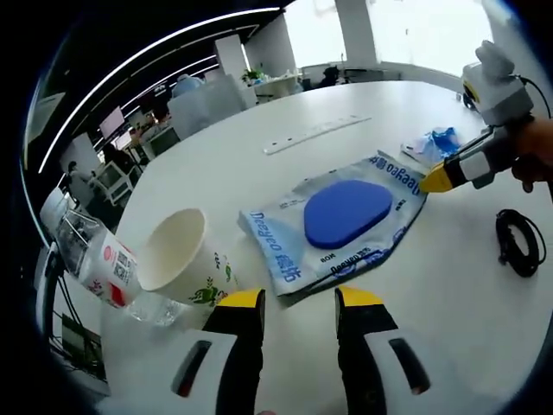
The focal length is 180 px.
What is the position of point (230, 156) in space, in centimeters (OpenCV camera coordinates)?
(-14.5, -12.7, 38.6)

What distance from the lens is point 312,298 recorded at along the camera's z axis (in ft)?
0.472

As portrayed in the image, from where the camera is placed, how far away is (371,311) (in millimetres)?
77

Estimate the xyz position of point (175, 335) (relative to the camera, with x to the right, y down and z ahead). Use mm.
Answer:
(-124, 129, 129)

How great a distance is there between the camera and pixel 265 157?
0.339 meters

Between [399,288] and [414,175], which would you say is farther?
[414,175]

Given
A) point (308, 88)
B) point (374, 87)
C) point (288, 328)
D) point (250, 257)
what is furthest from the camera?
point (308, 88)

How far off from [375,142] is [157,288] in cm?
37.5

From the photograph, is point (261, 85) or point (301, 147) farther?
point (261, 85)

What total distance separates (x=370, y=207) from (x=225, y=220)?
0.598 ft

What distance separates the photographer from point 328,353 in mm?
108

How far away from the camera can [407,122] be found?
36.1cm

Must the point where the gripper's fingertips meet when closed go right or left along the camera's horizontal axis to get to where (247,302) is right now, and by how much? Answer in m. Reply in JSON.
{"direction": "left", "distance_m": 0.023}

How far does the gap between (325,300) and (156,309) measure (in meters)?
0.200

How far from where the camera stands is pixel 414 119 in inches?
14.70

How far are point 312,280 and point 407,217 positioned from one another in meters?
0.119

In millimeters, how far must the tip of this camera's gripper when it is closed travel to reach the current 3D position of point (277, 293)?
24

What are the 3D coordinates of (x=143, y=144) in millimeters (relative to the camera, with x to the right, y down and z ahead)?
(-1633, -740, 1384)

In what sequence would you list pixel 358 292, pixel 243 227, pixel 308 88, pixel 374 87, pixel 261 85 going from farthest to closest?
pixel 261 85 > pixel 308 88 > pixel 374 87 > pixel 243 227 > pixel 358 292

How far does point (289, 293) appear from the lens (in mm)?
139

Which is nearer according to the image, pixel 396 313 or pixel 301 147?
pixel 396 313

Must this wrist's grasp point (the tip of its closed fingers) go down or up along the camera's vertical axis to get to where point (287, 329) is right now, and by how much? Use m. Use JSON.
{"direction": "down", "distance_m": 0.045}

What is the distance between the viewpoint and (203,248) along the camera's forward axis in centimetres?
10.8

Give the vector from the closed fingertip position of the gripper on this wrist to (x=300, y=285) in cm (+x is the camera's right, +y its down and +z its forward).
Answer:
(0.8, 0.9, 1.7)

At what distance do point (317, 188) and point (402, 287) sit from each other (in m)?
0.147

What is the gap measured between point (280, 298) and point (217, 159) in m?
0.364

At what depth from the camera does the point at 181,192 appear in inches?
13.02
